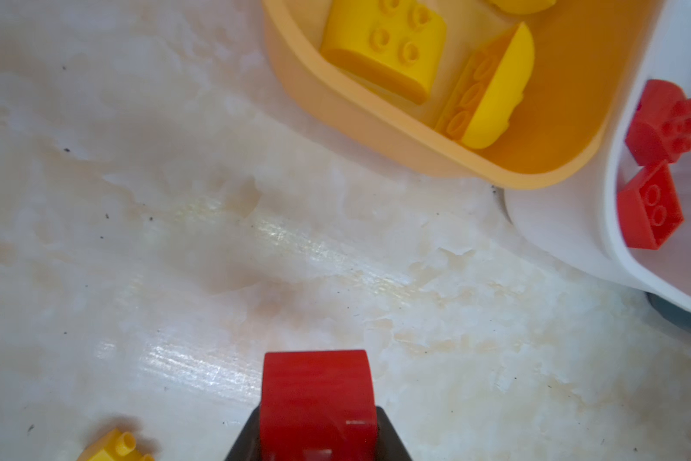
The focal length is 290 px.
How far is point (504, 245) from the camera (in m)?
0.201
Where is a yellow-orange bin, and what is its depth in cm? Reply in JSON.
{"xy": [589, 35], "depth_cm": 13.7}
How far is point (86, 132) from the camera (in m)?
0.135
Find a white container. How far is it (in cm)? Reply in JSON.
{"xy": [564, 217], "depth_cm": 14.8}
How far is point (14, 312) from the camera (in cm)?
13.7
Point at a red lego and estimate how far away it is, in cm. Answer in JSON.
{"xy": [650, 215], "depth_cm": 19.5}
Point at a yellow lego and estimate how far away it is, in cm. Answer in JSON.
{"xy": [382, 37], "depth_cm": 14.0}
